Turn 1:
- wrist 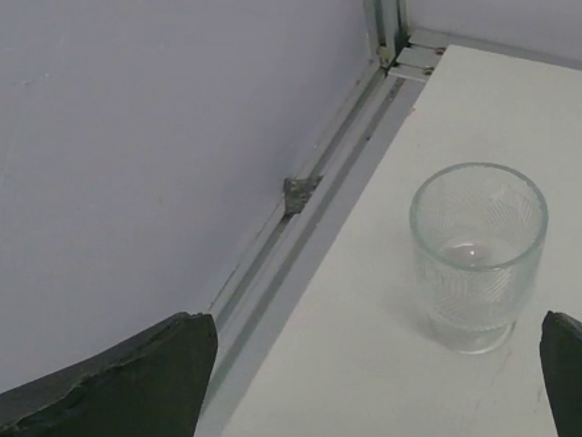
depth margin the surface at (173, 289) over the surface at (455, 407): 87 mm.
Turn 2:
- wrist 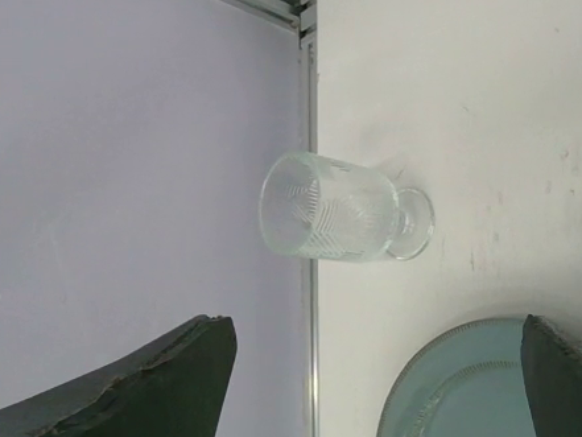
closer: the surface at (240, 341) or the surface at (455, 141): The surface at (455, 141).
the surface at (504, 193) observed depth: 379 mm.
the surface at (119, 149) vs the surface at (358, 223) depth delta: 158 mm.
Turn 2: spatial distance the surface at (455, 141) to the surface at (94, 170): 303 mm.
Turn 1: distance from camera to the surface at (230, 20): 383 mm.
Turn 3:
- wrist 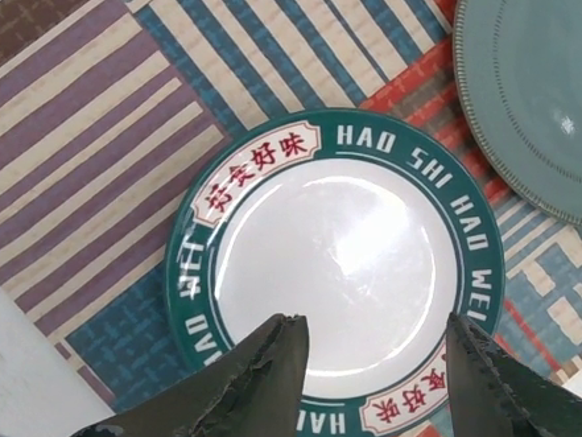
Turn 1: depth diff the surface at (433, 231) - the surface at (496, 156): -124 mm.
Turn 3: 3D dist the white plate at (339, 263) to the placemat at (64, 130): 179 mm.
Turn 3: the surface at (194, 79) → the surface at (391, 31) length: 123 mm.
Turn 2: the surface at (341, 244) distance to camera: 376 mm.
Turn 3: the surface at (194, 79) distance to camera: 357 mm.
